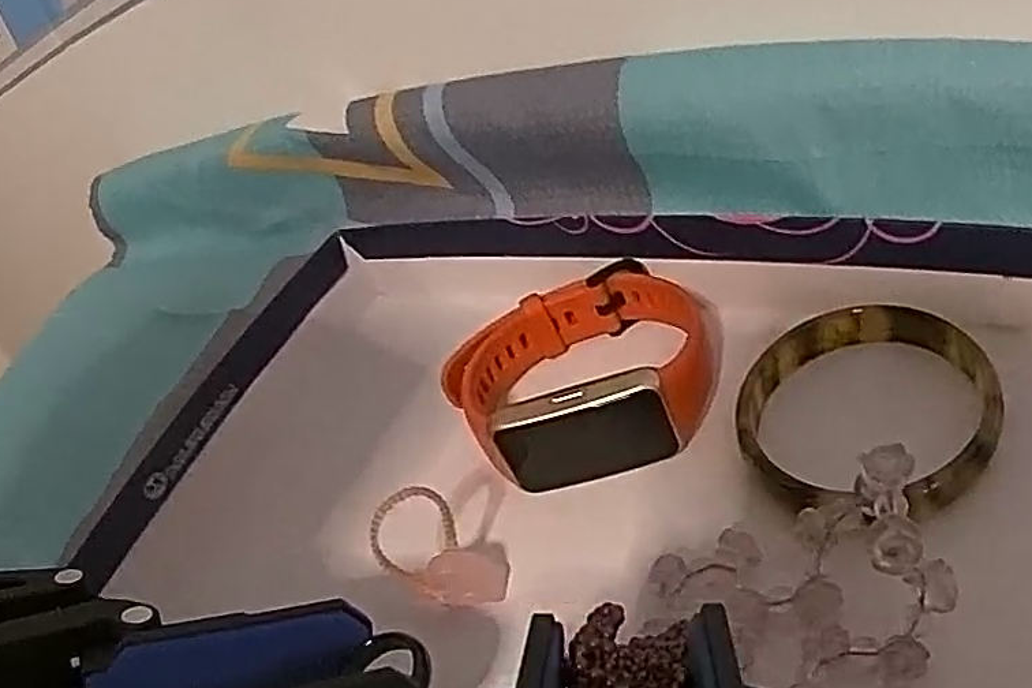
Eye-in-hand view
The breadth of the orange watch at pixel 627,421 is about 0.062 m.
